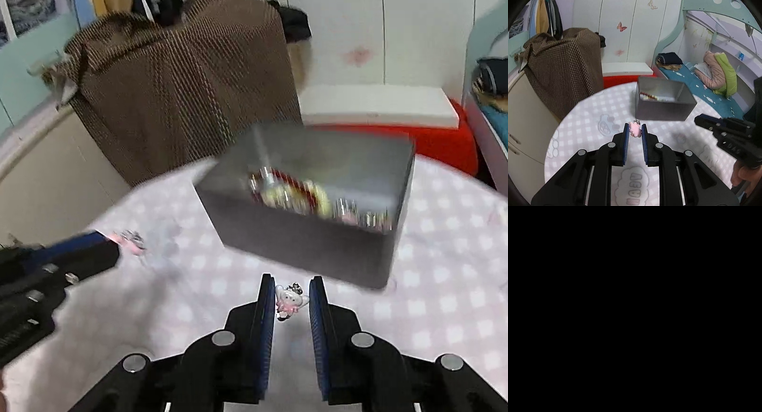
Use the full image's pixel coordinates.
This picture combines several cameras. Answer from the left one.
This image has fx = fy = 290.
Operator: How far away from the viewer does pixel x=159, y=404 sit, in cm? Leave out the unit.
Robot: 6
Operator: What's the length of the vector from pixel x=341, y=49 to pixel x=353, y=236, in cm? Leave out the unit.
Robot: 119
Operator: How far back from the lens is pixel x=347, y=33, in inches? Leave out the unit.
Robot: 40
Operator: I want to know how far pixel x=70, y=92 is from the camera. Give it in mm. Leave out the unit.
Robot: 692
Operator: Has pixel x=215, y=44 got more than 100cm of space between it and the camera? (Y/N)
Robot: N
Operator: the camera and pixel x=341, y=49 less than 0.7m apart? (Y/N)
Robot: N
